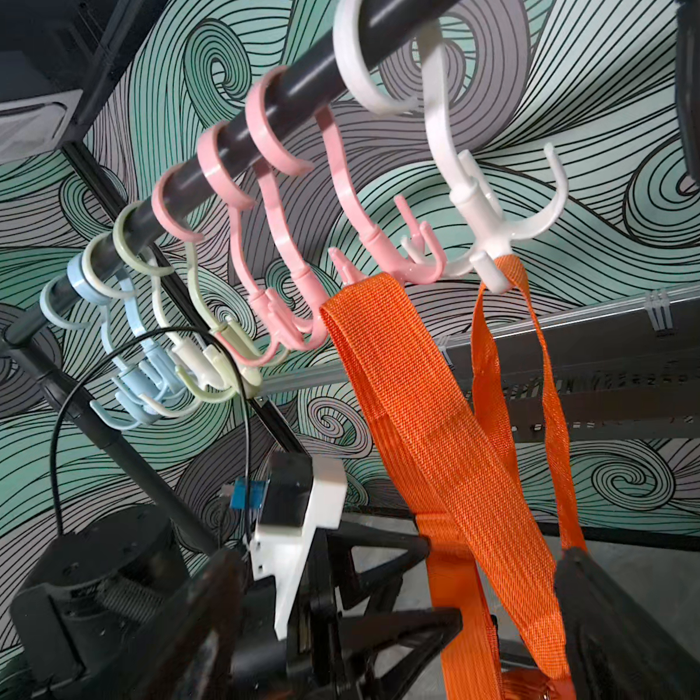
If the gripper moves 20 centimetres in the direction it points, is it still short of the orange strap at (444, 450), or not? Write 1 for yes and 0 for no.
0
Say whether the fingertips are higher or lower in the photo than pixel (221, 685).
In the photo, the fingertips appear higher than pixel (221, 685).
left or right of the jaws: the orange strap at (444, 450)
I'd say right.
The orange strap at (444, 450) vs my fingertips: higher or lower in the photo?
In the photo, the orange strap at (444, 450) appears higher than the fingertips.
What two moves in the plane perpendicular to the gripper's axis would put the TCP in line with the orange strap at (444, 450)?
Go 2.6 centimetres right and 4.5 centimetres down.
